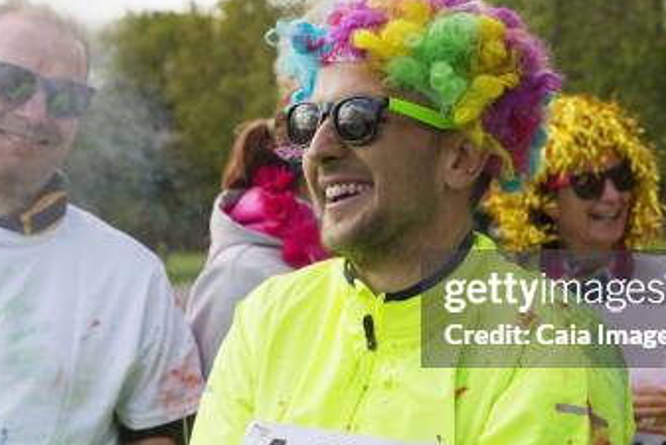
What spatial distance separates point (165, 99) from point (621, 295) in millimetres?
34249

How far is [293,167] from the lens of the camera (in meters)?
4.40

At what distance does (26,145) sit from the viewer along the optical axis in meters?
3.65

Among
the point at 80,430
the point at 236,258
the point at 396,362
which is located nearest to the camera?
the point at 396,362

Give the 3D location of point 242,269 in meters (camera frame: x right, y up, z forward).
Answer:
(-0.25, -0.13, 4.18)

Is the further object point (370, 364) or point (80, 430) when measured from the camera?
point (80, 430)

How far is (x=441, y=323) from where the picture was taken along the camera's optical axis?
2.71 metres

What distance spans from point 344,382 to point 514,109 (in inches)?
25.6

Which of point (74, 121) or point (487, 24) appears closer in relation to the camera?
point (487, 24)

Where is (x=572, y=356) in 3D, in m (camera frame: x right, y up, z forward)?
(0.41, -0.23, 2.61)

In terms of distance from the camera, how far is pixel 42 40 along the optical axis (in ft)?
12.4

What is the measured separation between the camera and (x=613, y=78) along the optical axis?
1586 cm

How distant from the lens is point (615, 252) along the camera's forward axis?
15.6ft

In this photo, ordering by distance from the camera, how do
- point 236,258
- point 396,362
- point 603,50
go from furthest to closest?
point 603,50, point 236,258, point 396,362

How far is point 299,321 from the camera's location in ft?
9.36

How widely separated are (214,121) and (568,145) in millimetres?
29267

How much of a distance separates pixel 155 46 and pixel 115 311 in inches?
1413

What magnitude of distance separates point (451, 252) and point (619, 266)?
196cm

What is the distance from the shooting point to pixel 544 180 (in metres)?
4.79

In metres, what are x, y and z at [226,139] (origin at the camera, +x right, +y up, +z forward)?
(-2.35, 1.83, 32.83)

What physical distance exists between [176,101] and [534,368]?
35.5 meters

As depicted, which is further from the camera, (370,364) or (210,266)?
(210,266)

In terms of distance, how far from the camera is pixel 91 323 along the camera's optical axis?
3.58m
